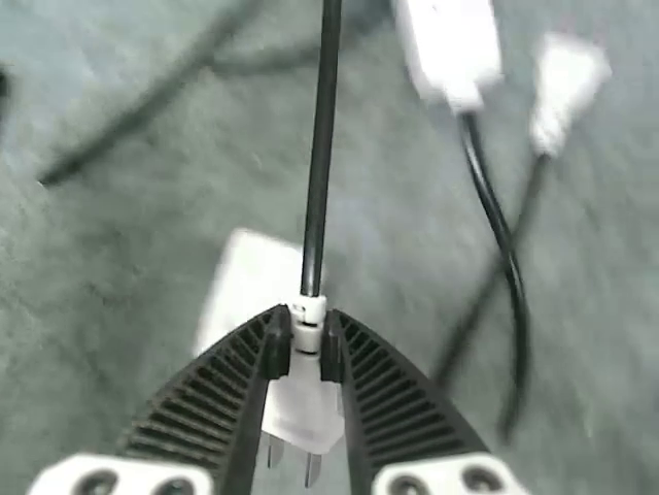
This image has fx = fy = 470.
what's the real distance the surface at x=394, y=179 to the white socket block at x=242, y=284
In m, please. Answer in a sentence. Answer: Between the surface at x=394, y=179 and the white socket block at x=242, y=284, the distance is 0.075 meters.
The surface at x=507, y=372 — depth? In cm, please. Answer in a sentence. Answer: The range from the camera to the surface at x=507, y=372 is 17.4 centimeters.
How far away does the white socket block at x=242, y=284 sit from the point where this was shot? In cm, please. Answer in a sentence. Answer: The depth of the white socket block at x=242, y=284 is 16.7 centimeters.
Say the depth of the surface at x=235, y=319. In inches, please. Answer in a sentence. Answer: The surface at x=235, y=319 has a depth from the camera of 6.5 inches.
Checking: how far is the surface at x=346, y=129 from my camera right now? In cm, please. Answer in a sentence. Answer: The surface at x=346, y=129 is at a depth of 19.7 centimeters.
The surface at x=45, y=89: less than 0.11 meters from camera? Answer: No.
